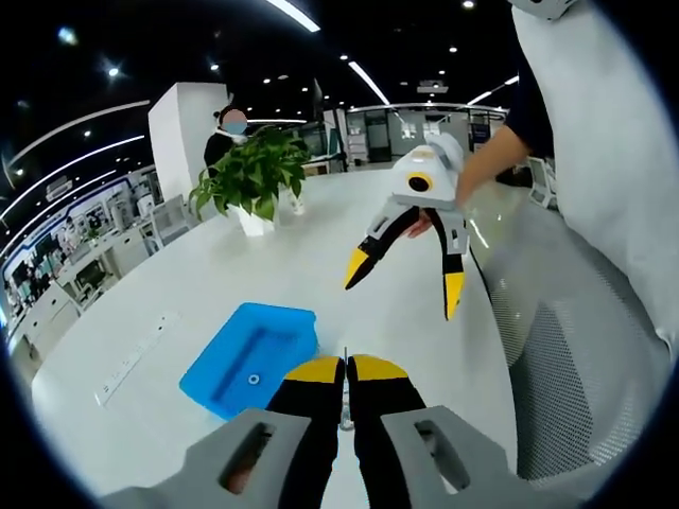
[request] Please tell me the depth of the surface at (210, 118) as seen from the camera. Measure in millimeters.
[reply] about 2445 millimeters
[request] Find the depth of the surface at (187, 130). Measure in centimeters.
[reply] about 214.0 centimeters
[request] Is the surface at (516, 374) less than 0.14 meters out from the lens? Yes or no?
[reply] no
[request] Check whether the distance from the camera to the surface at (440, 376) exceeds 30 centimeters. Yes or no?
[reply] no
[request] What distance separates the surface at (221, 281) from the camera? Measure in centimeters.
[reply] about 46.8 centimeters
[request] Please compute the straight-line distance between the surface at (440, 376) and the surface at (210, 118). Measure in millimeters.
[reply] about 3765 millimeters
